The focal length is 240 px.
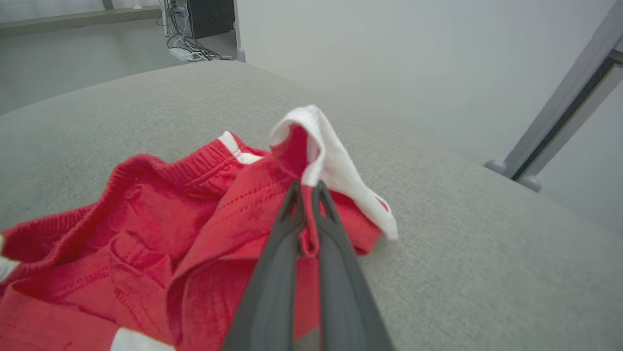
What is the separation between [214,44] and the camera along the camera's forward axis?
1741mm

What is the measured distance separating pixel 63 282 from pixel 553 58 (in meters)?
0.663

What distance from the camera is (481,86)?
471 millimetres

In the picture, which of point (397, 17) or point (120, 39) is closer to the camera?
point (397, 17)

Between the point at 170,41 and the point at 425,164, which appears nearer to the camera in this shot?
the point at 425,164

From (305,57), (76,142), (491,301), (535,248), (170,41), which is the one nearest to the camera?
(491,301)

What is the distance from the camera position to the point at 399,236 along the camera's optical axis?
0.187 meters

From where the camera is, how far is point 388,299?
150mm

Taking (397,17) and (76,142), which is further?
(397,17)

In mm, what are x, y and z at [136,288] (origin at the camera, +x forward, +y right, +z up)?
(121, -91, -61)

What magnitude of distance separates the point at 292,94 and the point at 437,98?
0.355m

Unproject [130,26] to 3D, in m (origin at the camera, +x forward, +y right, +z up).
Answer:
(2.069, -1.611, 1.316)

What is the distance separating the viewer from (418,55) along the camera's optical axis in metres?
0.530

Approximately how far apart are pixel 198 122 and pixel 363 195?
0.247 meters

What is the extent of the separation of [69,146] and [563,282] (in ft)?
1.565

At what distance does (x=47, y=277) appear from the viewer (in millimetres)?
130

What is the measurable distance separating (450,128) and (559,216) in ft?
1.174

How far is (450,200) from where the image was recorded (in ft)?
0.742

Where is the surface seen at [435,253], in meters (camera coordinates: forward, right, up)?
(0.178, 0.096, -0.061)

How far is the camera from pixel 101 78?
4.472 feet

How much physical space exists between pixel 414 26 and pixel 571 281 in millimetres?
527

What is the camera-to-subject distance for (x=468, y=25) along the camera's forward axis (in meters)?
0.443

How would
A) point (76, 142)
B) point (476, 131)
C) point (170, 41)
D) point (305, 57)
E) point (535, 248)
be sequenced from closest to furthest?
point (535, 248), point (76, 142), point (476, 131), point (305, 57), point (170, 41)
